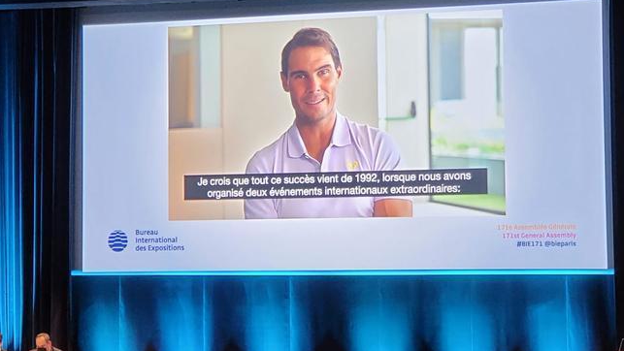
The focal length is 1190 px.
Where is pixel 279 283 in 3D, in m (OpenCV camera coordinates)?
(-0.30, 1.00, 11.12)

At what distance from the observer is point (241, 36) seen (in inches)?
435

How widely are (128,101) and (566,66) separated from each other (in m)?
4.10

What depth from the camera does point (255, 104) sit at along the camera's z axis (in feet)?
36.0

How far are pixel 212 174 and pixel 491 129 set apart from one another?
8.58 ft

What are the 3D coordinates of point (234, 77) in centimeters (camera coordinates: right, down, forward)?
(-72, -91, 1105)

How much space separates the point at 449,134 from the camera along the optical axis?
34.4ft

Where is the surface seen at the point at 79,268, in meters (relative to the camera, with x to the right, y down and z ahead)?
(-2.23, 0.89, 11.51)

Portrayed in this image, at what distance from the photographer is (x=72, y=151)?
11.6 metres

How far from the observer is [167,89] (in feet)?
37.0

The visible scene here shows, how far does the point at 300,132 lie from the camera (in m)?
10.8

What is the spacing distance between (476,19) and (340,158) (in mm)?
1731

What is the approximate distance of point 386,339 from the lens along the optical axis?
10.8 metres

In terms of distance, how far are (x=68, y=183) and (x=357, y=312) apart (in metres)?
3.07

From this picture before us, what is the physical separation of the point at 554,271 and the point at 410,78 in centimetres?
212

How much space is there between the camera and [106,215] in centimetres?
1139

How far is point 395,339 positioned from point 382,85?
2.29 meters

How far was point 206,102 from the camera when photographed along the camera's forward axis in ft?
36.6
